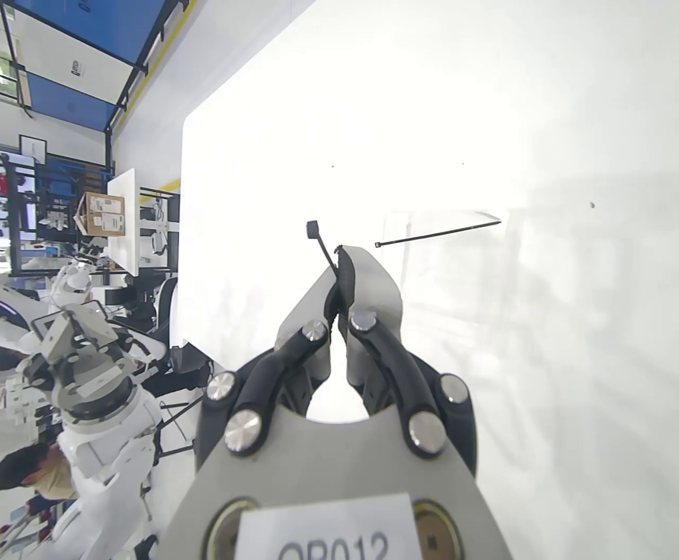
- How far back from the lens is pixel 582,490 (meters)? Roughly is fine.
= 0.16
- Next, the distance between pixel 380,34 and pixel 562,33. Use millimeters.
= 168
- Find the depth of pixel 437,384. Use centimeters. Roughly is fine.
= 7
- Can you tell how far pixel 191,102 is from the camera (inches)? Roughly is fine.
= 79
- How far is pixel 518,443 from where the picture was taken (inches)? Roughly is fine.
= 7
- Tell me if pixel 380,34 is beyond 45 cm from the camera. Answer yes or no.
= No.
